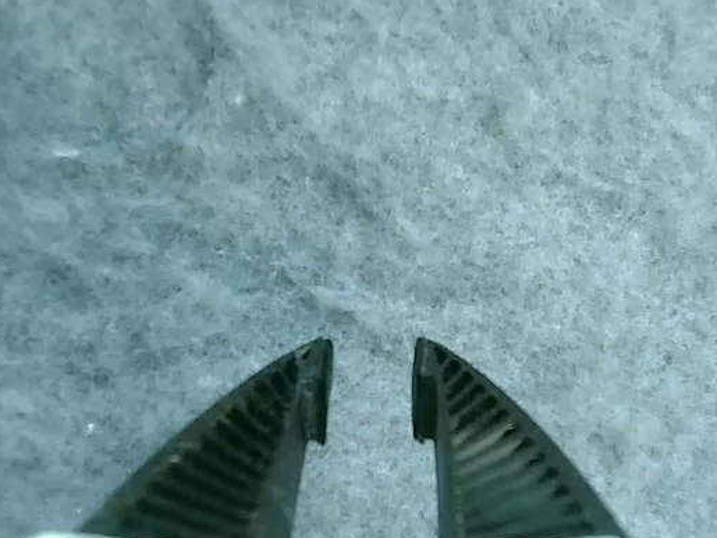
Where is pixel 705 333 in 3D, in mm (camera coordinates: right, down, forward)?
(93, 17, 166)

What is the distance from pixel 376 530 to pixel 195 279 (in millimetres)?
67

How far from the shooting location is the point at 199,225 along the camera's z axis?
13.7 centimetres

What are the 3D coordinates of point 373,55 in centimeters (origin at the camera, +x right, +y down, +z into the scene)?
(0.4, -5.2, 15.1)

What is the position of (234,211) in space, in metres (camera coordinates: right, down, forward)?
(-0.027, -0.013, 0.139)

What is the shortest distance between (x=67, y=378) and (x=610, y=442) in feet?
0.408

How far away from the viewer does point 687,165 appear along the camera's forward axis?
171 millimetres

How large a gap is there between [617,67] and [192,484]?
0.151 meters

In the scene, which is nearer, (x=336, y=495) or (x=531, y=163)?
(x=336, y=495)

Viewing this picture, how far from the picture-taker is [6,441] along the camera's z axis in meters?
0.124

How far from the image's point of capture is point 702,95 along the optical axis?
17.6 centimetres

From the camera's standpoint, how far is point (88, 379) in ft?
0.423

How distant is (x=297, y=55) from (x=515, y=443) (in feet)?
0.328

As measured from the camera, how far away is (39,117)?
13.2 centimetres

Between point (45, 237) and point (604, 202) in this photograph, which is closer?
point (45, 237)

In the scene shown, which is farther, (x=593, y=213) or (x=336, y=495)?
(x=593, y=213)

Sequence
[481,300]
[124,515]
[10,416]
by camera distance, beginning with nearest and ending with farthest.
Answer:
[124,515]
[10,416]
[481,300]

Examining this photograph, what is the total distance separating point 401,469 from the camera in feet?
0.467

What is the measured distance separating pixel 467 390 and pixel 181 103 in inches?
3.41

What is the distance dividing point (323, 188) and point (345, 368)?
1.62 inches

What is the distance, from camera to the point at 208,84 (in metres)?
0.140

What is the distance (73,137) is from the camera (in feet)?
0.436

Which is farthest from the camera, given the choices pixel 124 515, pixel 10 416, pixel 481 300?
pixel 481 300
